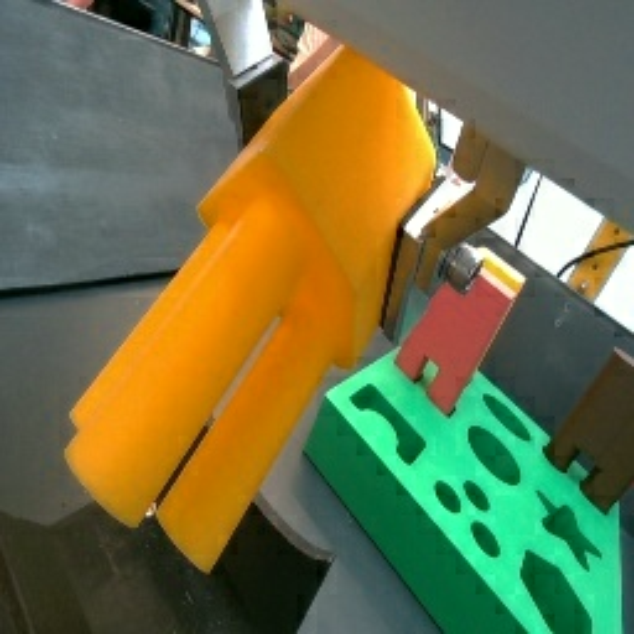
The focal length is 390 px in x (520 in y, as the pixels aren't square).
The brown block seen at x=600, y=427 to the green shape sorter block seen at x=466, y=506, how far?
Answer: 6.7 in
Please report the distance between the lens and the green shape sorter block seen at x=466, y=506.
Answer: 11.3 in
